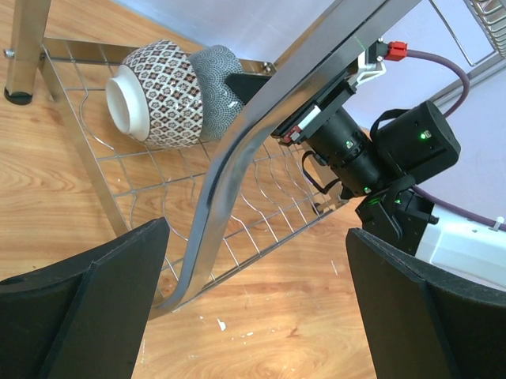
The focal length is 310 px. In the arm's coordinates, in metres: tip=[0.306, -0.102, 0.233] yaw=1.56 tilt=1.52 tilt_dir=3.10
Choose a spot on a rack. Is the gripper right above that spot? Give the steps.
Rack: at (234, 197)
Going straight down, the gripper lands at: (208, 260)
Offset right in the image ≈ -0.010 m, ignoring height (the point only appears right of the landing spot because of the viewpoint)
Offset up in the image ≈ 0.018 m
Image right, in the arm's axes = (cos(yaw), sin(yaw)) = (cos(1.56), sin(1.56)) = (0.011, 1.000)
Image up, in the arm's axes = (-sin(yaw), cos(yaw)) = (-1.000, 0.011)
Move = offset right * image right + offset up * image up = -0.010 * (0.011, 1.000) + 0.018 * (-1.000, 0.011) = (-0.018, -0.010) m
Target = tip + move = (0.306, -0.102) + (-0.018, -0.010) = (0.288, -0.112) m
Length of the move = sqrt((-0.018)^2 + (-0.010)^2) = 0.021 m
Lined up (within 0.02 m)? 0.021 >= 0.02, so no
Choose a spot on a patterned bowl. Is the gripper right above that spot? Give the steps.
Patterned bowl: at (153, 91)
Going straight down, the gripper lands at: (208, 260)
Offset right in the image ≈ -0.054 m
Offset up in the image ≈ 0.164 m
Image right, in the arm's axes = (cos(yaw), sin(yaw)) = (cos(1.56), sin(1.56)) = (0.011, 1.000)
Image up, in the arm's axes = (-sin(yaw), cos(yaw)) = (-1.000, 0.011)
Move = offset right * image right + offset up * image up = -0.054 * (0.011, 1.000) + 0.164 * (-1.000, 0.011) = (-0.165, -0.052) m
Target = tip + move = (0.306, -0.102) + (-0.165, -0.052) = (0.141, -0.154) m
Length of the move = sqrt((-0.165)^2 + (-0.052)^2) = 0.173 m
Lined up (within 0.02 m)? 0.173 >= 0.02, so no
